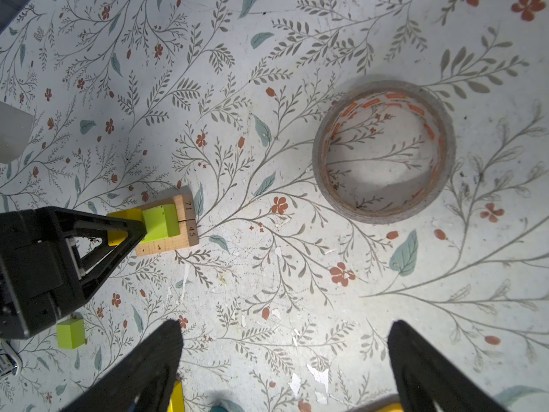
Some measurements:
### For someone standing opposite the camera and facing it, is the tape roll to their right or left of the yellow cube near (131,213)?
left

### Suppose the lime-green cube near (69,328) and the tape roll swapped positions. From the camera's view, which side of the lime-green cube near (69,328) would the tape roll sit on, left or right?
left

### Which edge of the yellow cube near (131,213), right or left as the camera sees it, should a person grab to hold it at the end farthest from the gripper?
left

